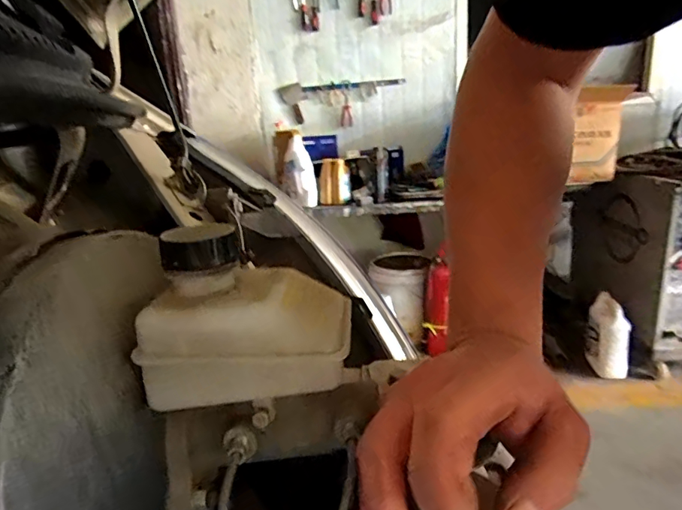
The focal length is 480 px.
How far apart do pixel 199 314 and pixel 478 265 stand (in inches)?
7.52

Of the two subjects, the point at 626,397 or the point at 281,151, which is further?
the point at 281,151

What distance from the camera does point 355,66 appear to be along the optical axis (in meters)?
2.155

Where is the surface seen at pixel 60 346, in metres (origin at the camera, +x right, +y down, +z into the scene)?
(-0.122, 0.040, 0.209)

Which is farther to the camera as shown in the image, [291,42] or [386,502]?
[291,42]

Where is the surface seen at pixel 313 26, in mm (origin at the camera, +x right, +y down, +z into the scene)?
(-118, -988, 2068)

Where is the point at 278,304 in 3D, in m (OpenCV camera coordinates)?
(-0.032, 0.026, 0.247)

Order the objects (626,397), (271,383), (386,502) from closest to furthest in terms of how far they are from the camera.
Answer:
(386,502) < (271,383) < (626,397)

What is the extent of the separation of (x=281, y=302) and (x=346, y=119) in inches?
82.17

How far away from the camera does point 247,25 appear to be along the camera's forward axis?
6.910ft

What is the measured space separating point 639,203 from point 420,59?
109.0cm

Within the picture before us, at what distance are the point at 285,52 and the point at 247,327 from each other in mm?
2208

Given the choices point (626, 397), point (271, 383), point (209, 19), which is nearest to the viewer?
point (271, 383)

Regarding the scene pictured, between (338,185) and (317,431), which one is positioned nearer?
(317,431)

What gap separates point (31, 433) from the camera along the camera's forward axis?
7.34 inches

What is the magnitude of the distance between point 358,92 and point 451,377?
7.030 feet

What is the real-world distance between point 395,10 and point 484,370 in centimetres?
215.6

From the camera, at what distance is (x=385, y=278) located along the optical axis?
6.697 feet

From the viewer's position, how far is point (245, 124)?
2228mm

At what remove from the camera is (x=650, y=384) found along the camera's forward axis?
1.719 meters

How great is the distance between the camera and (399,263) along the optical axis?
2.105 metres

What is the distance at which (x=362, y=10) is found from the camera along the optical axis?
6.697ft

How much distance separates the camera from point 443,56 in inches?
85.34
